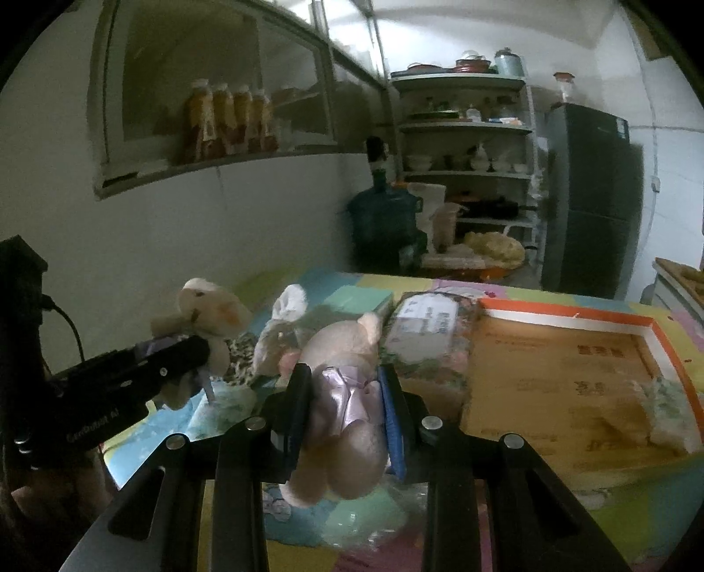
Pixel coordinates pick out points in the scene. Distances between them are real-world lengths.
distance from the point at (138,277) to the point at (289,255):
16.8 inches.
the point at (289,255) camera range:
28.1 inches.
measured depth of the point at (138,277):
13.0 inches.
camera range to the point at (285,96):
28.7 inches.
farther from viewpoint the point at (532,118) vs the point at (331,153):
The point at (532,118).
closer: the point at (305,71) or the point at (575,345):
The point at (575,345).
estimated 3D distance, the point at (305,71) to the point at (285,96):
9.5 inches.
